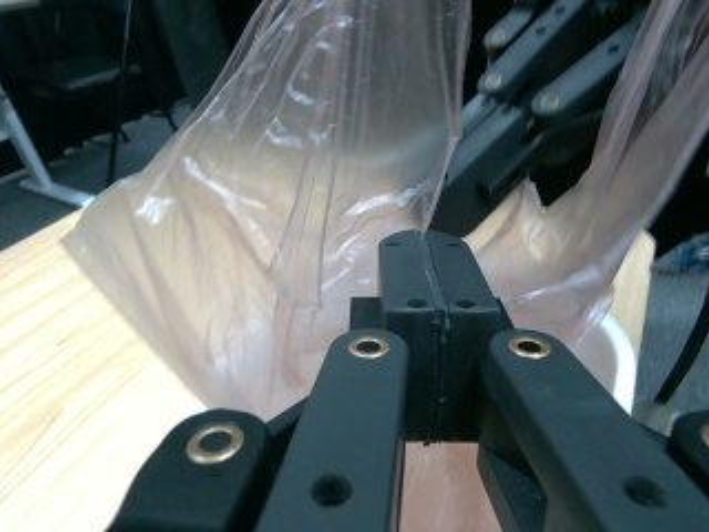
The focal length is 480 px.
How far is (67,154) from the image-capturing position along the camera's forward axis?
2.163 m

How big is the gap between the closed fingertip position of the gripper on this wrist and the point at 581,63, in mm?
90

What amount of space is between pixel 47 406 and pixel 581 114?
38.7 cm

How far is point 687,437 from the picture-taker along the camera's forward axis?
0.184 feet

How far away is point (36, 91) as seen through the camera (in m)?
1.788

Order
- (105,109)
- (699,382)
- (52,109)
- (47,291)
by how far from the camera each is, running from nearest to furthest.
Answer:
(47,291) → (699,382) → (52,109) → (105,109)

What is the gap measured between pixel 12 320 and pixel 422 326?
46.4 cm

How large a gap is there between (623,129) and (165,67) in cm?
238.2

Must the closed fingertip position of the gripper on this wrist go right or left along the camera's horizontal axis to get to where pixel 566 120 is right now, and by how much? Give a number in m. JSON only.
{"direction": "right", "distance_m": 0.045}

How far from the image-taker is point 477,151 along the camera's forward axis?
0.126m

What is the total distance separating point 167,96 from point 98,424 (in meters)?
2.185

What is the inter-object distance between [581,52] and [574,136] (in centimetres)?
3.6

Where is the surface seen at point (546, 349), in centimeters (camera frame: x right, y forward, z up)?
(3.0, 7.4, -1.3)

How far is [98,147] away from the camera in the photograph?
227.3 cm

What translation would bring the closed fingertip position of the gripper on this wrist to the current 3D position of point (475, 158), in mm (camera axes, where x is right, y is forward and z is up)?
(15, 13, 30)

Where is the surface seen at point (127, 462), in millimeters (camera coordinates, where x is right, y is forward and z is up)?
(-145, 315, -126)

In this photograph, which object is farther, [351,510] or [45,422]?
[45,422]

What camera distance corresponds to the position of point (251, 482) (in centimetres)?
5.4

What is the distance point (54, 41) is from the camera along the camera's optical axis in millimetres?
1951

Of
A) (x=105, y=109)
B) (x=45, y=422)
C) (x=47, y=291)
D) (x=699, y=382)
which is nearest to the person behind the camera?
(x=45, y=422)

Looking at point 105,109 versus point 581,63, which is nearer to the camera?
point 581,63

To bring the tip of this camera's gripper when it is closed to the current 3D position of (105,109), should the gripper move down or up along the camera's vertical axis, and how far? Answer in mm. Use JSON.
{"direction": "up", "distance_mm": 683}

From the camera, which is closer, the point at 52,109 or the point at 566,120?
the point at 566,120

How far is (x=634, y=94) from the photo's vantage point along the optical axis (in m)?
0.104

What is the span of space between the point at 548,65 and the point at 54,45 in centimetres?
234.2

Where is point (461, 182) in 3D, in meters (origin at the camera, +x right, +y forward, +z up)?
(0.029, 0.126, 0.022)

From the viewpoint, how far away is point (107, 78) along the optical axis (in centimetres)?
182.8
